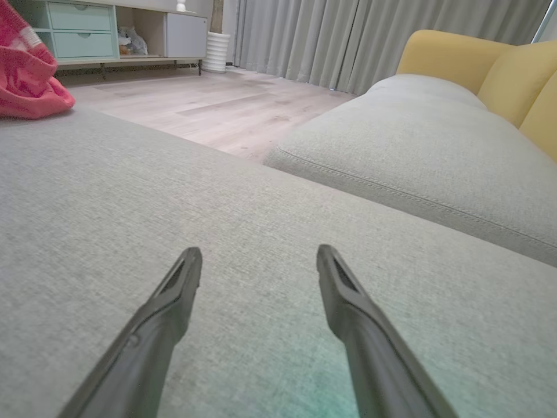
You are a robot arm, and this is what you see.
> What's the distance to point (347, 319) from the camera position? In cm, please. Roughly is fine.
8 cm
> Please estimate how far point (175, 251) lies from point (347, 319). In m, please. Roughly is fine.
0.10 m
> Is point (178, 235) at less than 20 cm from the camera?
yes
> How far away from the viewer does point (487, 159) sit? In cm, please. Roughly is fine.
49 cm
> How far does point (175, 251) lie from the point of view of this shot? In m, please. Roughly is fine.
0.15 m
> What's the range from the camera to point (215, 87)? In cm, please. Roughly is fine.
247 cm
